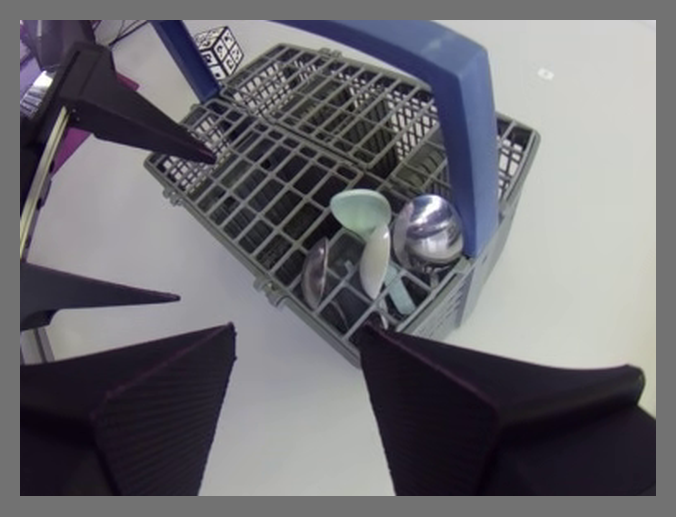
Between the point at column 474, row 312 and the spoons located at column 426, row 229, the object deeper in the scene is the point at column 474, row 312.
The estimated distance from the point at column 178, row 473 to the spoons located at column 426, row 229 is 11 cm.
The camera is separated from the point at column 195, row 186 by 21 cm.
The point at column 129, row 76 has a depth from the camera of 60 cm.
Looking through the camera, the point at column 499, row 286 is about 26 cm away.
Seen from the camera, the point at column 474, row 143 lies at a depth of 10 cm.
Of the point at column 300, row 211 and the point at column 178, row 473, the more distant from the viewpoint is the point at column 300, row 211.
